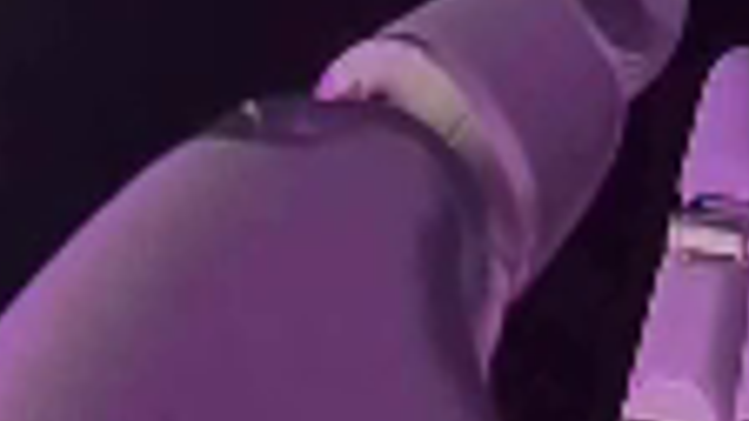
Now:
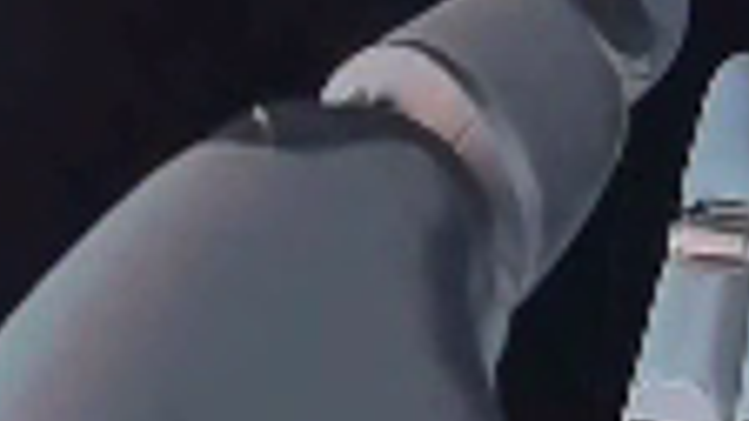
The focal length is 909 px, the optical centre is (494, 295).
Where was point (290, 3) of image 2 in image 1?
out of view
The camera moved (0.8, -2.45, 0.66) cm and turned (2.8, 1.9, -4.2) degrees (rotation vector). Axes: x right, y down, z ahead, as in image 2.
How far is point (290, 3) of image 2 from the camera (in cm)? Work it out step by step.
Match in image 1: out of view, so can't triangulate
Depth by eye ~ 69.7 cm
